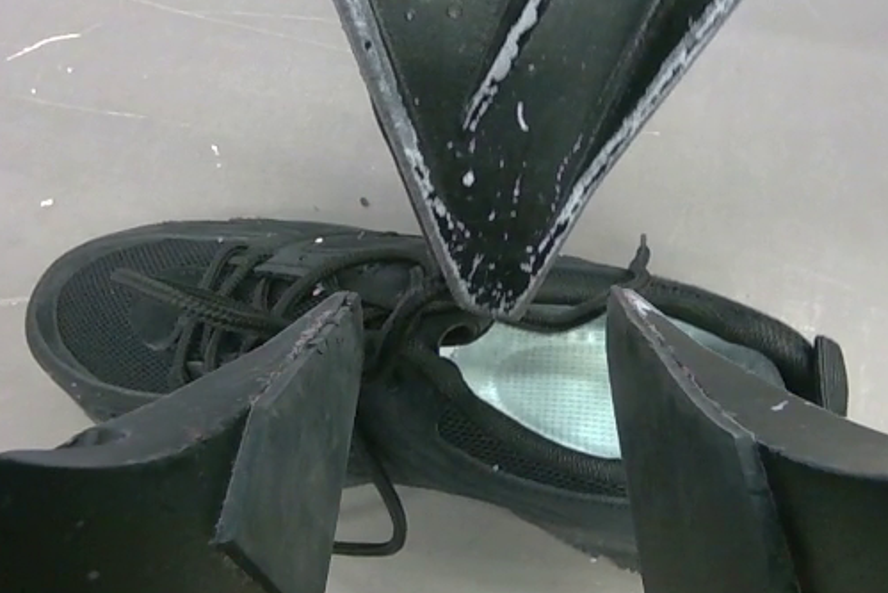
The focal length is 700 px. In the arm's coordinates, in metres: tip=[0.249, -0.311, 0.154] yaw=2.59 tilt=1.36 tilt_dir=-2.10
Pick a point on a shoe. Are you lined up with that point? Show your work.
Shoe: at (477, 408)
Spot straight below the gripper: (481, 307)
Error right in the image ≈ -0.006 m
Error up in the image ≈ -0.012 m
Image right, in the arm's axes = (cos(yaw), sin(yaw)) = (cos(2.59), sin(2.59)) = (-0.852, 0.524)
Image up, in the arm's axes = (-sin(yaw), cos(yaw)) = (-0.524, -0.852)
Move = error right * image right + error up * image up = -0.006 * (-0.852, 0.524) + (-0.012) * (-0.524, -0.852) = (0.011, 0.007) m
Target = tip + move = (0.249, -0.311) + (0.011, 0.007) = (0.260, -0.304) m
Distance to move = sqrt(0.011^2 + 0.007^2) = 0.013 m
Lined up (within 0.02 m)? 0.013 < 0.02, so yes
